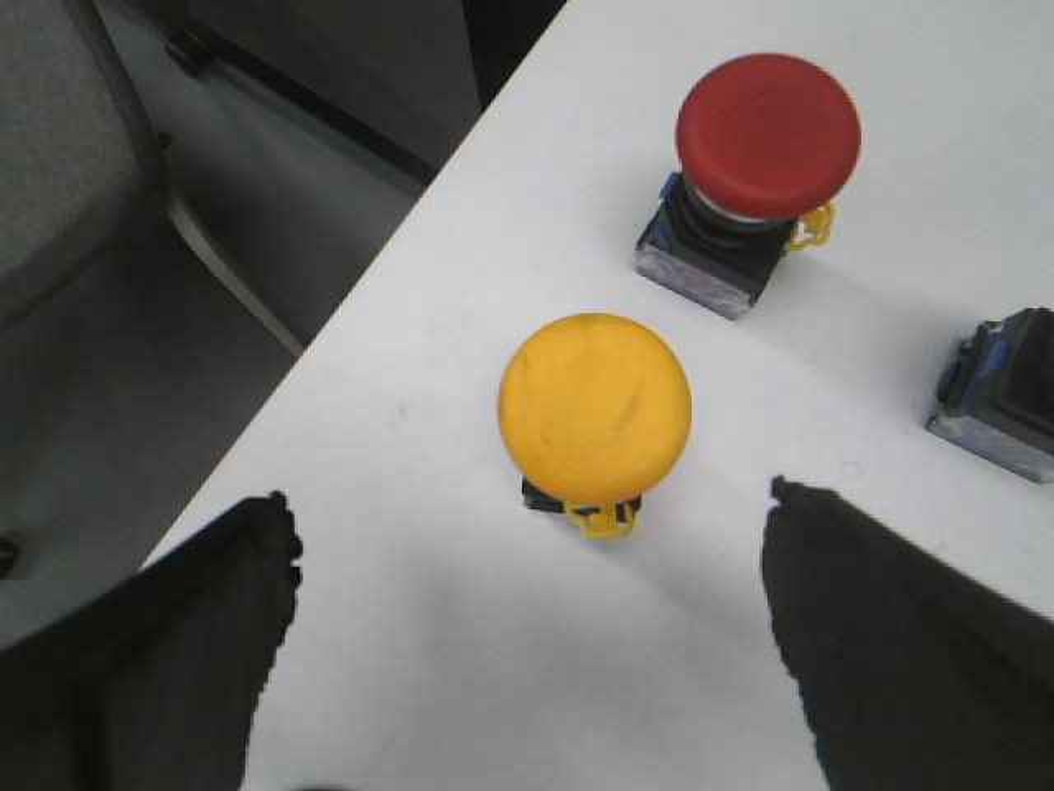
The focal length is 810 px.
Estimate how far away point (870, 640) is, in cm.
8.8
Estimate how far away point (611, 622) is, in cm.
21.8
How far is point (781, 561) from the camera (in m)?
0.112
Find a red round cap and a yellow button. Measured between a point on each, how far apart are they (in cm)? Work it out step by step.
Red round cap: at (766, 124), depth ≈ 17.2 cm
Yellow button: at (595, 402), depth ≈ 15.7 cm
Difference in the image plane ≈ 6.9 cm
Depth difference = 17.2 - 15.7 = 1.5 cm
Straight-line distance = sqrt(difference in the image plane^2 + depth difference^2) = sqrt(6.9^2 + 1.5^2) = 7.1 cm
